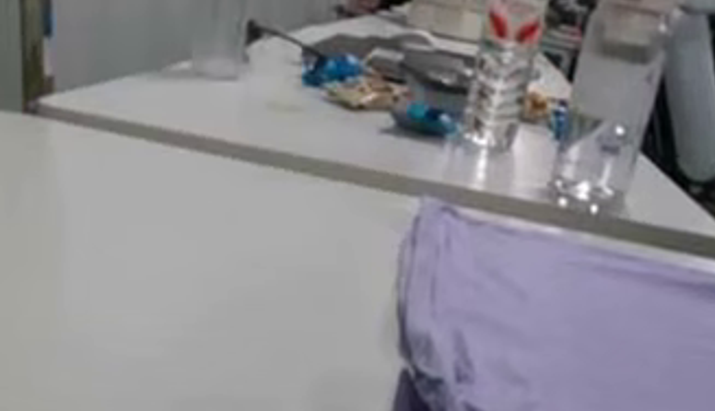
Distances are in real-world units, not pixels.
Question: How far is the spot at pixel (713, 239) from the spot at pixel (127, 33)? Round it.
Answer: Looks like 88 in.

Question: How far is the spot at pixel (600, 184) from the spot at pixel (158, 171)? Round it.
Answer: Looks like 14 in.

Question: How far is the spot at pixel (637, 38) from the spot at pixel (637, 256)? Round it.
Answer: Looks like 8 in.

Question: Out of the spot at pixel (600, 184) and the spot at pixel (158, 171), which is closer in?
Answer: Going with the spot at pixel (158, 171).

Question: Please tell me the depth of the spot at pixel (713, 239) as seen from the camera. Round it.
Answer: Roughly 23 in.

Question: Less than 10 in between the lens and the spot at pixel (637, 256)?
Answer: no

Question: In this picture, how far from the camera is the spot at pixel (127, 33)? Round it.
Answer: Close to 97 in.

